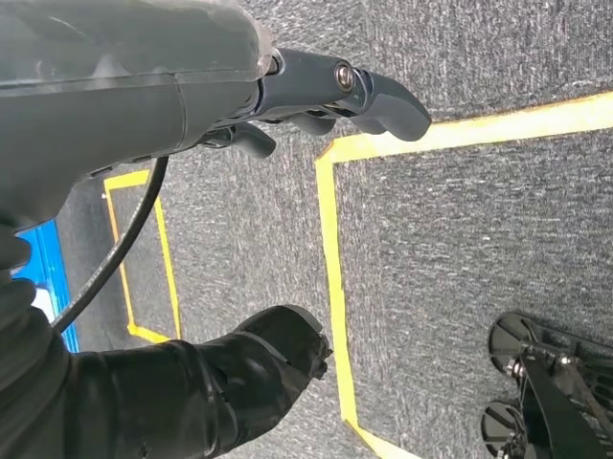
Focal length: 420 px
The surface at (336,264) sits 687 mm from the camera.
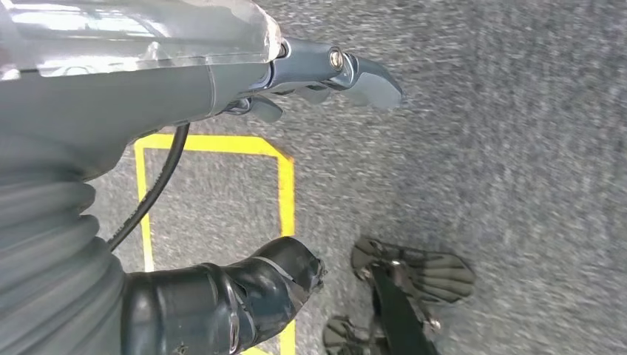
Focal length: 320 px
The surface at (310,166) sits 611 mm from the camera.
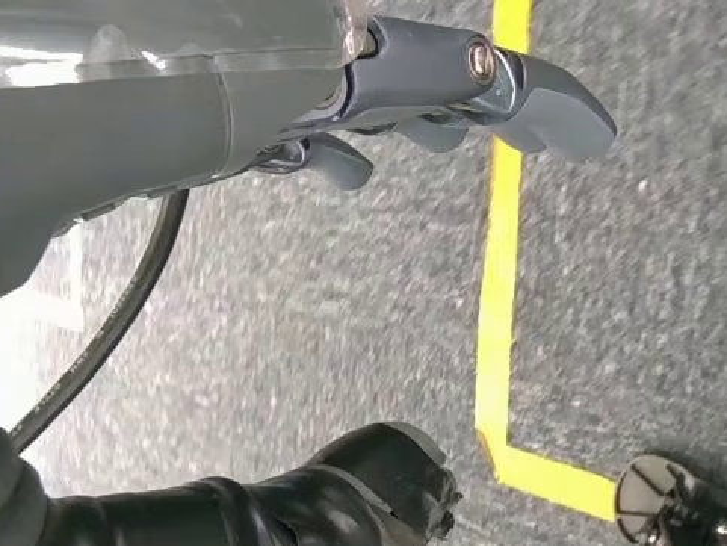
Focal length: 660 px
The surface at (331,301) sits 770 mm from the camera.
